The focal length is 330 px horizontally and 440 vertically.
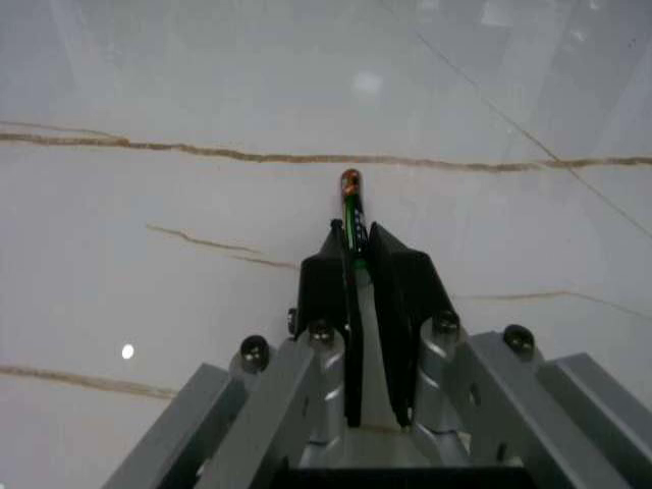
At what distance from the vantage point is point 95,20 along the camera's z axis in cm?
21.2

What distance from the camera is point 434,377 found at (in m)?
0.084

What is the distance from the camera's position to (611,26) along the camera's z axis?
21.2 centimetres

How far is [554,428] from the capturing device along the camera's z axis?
0.057 meters

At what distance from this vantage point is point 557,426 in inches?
2.27

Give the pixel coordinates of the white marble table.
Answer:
[204,103]
